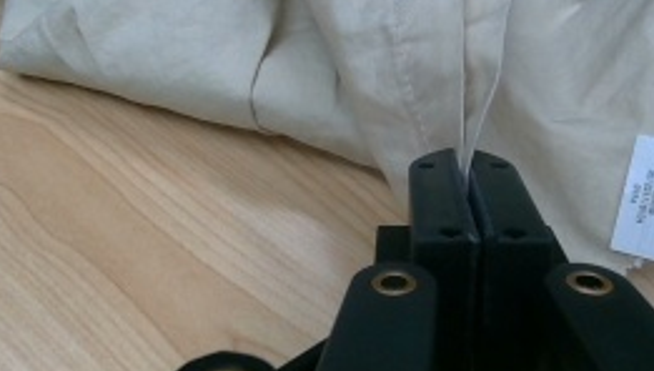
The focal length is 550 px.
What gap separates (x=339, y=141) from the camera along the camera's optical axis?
0.17m

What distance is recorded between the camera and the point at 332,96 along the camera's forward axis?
6.65 inches

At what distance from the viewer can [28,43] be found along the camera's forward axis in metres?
0.20

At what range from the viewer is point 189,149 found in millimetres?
190

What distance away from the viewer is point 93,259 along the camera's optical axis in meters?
0.17

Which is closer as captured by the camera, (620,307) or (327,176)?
(620,307)

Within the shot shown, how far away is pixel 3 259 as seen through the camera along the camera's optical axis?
0.17 meters

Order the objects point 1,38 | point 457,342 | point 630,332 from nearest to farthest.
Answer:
point 630,332
point 457,342
point 1,38

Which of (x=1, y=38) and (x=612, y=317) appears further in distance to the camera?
(x=1, y=38)

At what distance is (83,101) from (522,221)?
0.17 metres

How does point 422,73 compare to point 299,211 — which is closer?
point 422,73

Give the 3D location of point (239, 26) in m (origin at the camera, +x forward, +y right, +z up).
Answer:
(0.184, -0.028, 0.053)

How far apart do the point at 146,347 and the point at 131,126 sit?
0.08 m

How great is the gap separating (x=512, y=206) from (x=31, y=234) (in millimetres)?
150

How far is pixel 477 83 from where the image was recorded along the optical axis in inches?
5.16

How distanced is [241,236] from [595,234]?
10.1cm

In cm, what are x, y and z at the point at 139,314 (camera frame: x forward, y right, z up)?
(16.0, -5.1, -3.6)

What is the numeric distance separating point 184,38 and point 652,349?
16.7 centimetres

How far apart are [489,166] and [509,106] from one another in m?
0.05

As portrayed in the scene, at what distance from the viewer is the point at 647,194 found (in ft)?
0.40

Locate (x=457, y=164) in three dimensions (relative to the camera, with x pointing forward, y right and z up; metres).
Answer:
(0.111, 0.027, 0.004)

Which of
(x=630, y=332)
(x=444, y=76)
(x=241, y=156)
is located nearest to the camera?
(x=630, y=332)

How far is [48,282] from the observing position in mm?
168
